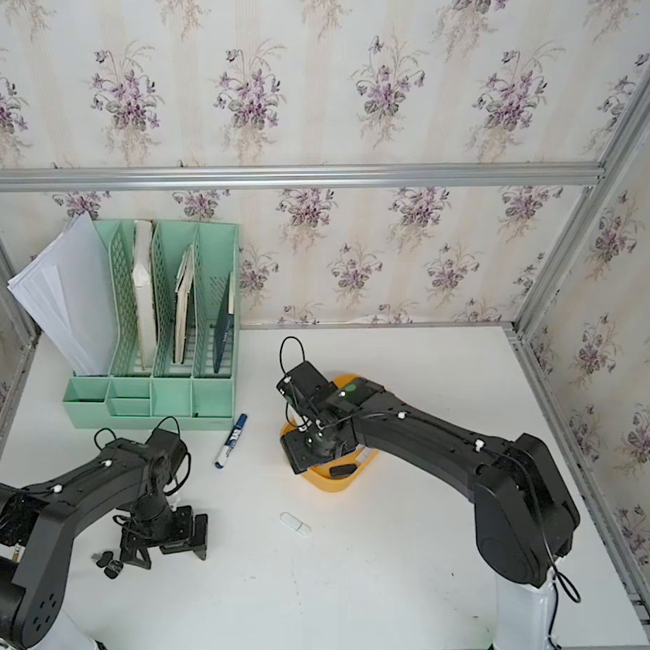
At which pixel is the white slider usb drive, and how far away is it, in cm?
(255, 579), 85.9 cm
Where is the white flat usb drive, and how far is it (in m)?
(352, 524), 0.923 m
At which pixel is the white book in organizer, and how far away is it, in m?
(144, 270), 0.945 m
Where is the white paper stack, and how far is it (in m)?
(69, 288), 0.971 m
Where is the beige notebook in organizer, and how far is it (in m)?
(186, 273), 1.030 m
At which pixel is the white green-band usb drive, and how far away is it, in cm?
(301, 508), 93.0 cm
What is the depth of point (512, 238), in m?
1.107
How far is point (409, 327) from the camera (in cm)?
126.7
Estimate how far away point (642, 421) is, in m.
0.920
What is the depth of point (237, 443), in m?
1.025
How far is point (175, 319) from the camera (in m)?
1.049
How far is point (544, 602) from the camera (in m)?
0.565
